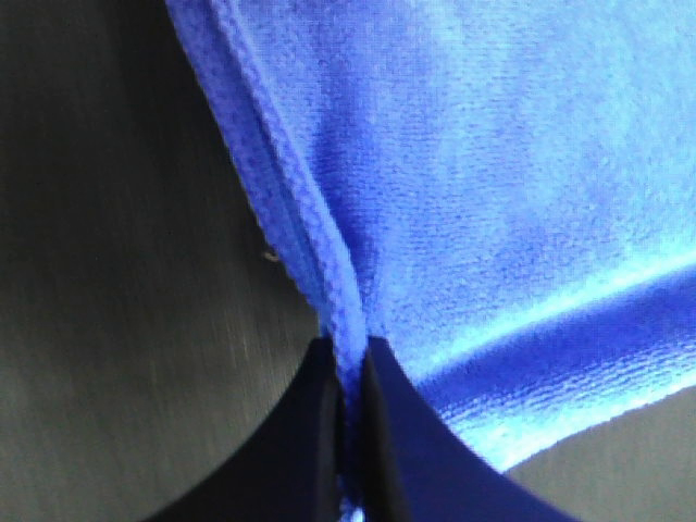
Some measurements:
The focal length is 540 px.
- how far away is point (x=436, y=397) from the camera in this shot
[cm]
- The camera is 15.1 cm from point (x=436, y=397).
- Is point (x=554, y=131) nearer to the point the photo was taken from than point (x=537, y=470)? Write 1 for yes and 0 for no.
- 1
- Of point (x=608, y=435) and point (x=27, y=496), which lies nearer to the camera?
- Looks like point (x=27, y=496).
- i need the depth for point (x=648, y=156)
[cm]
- About 16.7 cm.
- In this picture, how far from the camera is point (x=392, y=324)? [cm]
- About 14.5 cm.
